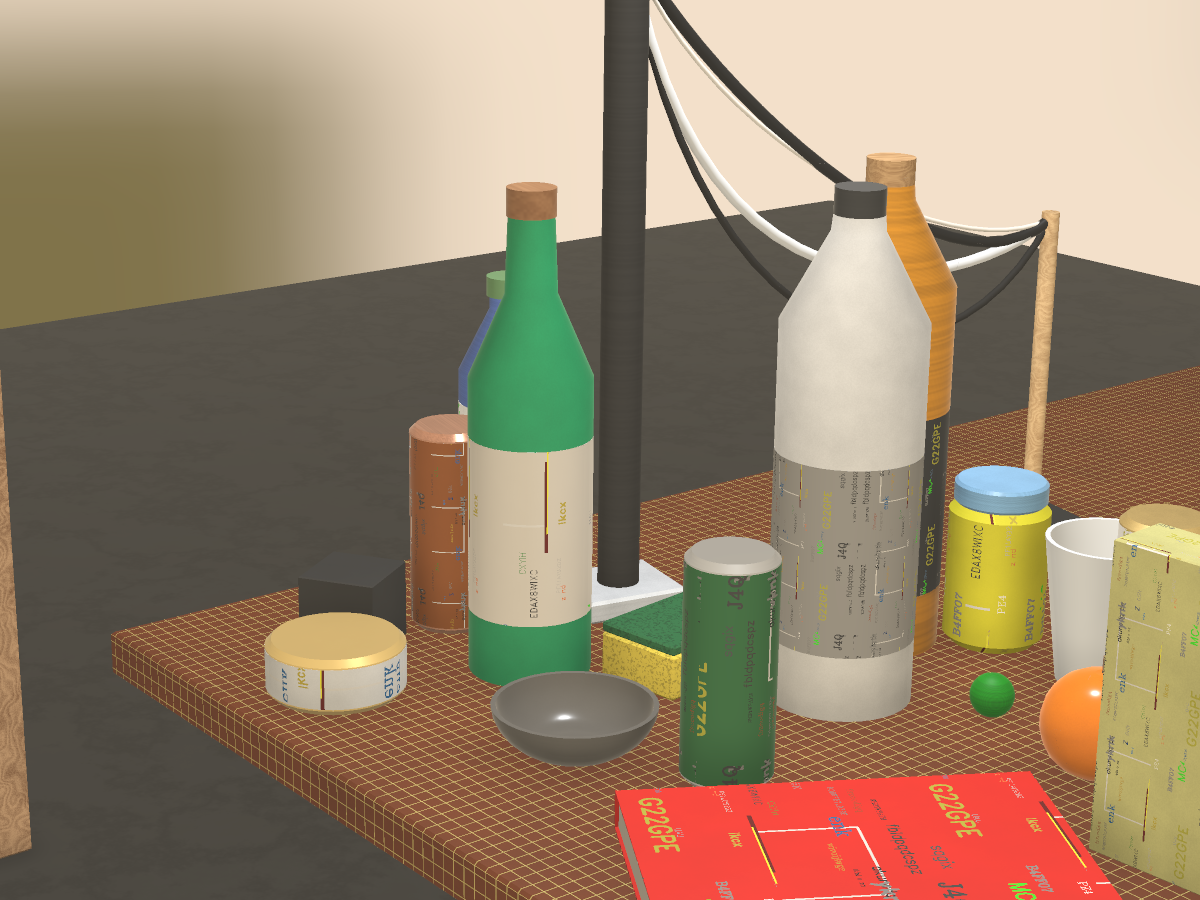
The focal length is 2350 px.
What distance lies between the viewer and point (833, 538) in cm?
135.3

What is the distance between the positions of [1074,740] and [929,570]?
0.701 feet

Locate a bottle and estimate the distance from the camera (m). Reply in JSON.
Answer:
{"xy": [530, 465], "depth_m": 1.384}

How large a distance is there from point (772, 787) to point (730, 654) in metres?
0.074

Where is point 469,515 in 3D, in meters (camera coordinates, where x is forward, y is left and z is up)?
(1.422, 0.079, -0.040)

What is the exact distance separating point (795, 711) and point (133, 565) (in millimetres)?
3064

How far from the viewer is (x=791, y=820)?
3.975ft

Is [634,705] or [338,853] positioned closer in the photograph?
[634,705]

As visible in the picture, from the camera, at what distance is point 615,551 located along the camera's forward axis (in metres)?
1.544

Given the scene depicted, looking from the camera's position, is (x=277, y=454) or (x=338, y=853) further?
(x=277, y=454)

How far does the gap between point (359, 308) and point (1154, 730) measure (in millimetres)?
5108

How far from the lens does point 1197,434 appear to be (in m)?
1.956

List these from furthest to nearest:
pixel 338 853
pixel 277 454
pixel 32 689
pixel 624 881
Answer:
pixel 277 454 > pixel 32 689 > pixel 338 853 > pixel 624 881

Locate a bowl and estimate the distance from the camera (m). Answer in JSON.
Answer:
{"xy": [574, 716], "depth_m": 1.370}

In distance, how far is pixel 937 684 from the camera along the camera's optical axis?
1441mm

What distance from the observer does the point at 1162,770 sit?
1186 millimetres

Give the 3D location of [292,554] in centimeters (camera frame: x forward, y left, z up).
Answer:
(436.8, 57.1, -19.4)

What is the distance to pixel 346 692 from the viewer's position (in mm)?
1378

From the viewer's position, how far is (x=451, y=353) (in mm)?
5759
